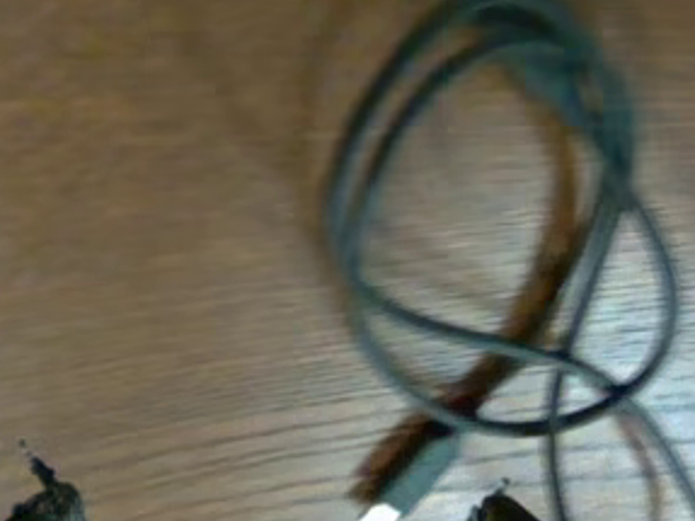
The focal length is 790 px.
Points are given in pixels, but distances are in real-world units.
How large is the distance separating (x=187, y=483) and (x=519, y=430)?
0.087m

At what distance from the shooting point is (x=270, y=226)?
0.560 ft

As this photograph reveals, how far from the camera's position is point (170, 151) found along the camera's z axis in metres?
0.158

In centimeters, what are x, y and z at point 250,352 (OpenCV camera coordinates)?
(-2.3, 2.1, 18.0)

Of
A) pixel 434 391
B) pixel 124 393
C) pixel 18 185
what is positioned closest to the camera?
pixel 18 185

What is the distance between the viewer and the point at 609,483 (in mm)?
228

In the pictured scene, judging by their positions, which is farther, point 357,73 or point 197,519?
point 197,519

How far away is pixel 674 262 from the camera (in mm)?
206

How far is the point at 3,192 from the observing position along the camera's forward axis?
152mm

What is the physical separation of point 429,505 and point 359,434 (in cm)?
3.3

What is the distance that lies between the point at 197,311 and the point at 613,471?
13.0cm

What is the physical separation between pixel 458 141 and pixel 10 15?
96mm

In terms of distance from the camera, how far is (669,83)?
18.7 cm

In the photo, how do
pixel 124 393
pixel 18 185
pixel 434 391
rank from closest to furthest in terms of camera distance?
1. pixel 18 185
2. pixel 124 393
3. pixel 434 391

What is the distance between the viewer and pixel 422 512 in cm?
21.3

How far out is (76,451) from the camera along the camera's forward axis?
0.579 ft

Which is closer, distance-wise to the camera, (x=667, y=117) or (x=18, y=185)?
(x=18, y=185)

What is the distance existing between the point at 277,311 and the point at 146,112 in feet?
0.175

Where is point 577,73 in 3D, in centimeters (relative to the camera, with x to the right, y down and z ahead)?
(5.0, -4.1, 17.7)

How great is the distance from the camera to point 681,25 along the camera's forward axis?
0.182 meters

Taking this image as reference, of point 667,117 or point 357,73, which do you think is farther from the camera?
point 667,117

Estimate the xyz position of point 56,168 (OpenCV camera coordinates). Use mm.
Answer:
(-58, -18, 153)
